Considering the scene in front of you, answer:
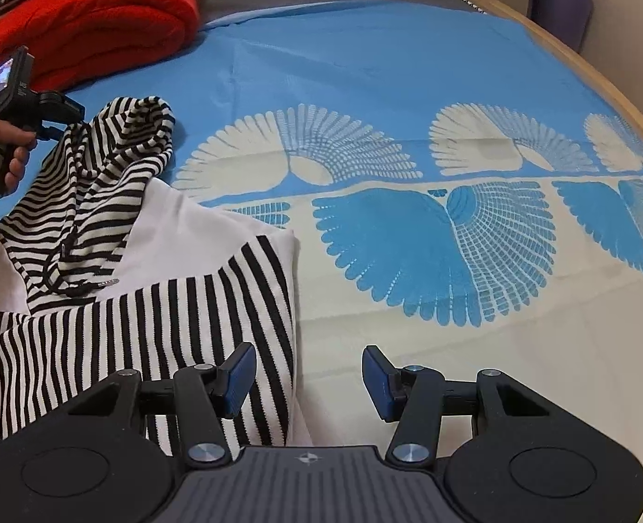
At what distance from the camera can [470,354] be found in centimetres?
24.6

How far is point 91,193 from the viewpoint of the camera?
322 millimetres

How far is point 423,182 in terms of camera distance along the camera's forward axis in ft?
1.13

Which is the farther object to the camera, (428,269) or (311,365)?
(428,269)

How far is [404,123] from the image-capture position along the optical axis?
1.313 ft

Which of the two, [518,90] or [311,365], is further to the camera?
[518,90]

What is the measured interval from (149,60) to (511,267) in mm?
708

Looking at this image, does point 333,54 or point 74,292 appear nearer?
point 74,292

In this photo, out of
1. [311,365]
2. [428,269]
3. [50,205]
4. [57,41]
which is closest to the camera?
[311,365]

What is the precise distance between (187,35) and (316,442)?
0.72m

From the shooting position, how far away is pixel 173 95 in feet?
1.52

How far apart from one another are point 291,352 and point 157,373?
104 millimetres

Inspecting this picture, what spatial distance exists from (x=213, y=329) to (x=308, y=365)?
7.6cm

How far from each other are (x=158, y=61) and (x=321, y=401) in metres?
0.68

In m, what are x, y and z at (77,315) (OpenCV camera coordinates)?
(-0.212, 0.046, 0.245)

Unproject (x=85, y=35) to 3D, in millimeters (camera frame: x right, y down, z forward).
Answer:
(-443, -438, 436)

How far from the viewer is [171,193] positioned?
12.53 inches

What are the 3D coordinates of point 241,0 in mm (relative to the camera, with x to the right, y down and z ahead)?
(-214, -733, 748)

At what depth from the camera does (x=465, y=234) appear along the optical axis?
308 millimetres

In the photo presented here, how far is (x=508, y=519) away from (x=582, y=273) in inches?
13.53

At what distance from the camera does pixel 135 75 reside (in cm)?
53.0

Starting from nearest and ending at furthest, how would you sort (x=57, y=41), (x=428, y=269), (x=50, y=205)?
(x=428, y=269)
(x=50, y=205)
(x=57, y=41)

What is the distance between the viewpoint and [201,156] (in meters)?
0.38
